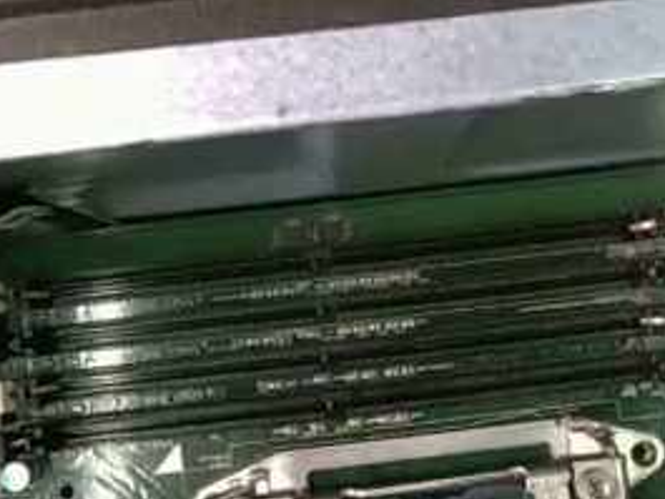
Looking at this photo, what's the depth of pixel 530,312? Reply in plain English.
Pixel 530,312 is at a depth of 21.5cm.
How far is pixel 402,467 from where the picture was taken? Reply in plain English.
The distance between the lens and pixel 402,467 is 21.5cm.
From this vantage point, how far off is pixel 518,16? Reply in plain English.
Looking through the camera, pixel 518,16 is about 7.1cm away.
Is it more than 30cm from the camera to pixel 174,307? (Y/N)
N
